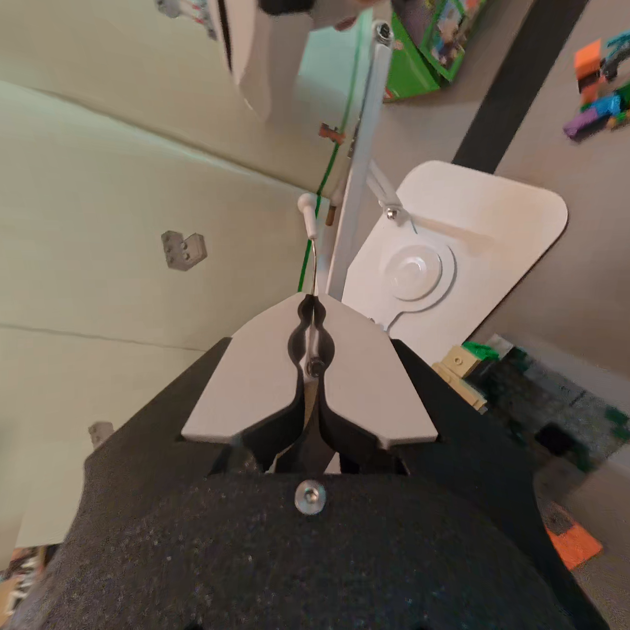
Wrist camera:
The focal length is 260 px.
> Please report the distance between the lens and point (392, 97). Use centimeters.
Roughly 34.2 cm.
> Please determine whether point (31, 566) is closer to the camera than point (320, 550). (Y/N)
N
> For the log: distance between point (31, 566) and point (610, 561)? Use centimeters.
344.6 cm or so.
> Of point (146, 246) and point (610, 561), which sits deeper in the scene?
Point (610, 561), I'd say.
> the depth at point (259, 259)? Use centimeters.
Looks like 13.8 cm.
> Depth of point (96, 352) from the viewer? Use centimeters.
The depth is 12.5 cm.
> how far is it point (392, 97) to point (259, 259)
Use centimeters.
I get 35.1 cm.
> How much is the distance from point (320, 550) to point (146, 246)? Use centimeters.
Approximately 13.1 cm.
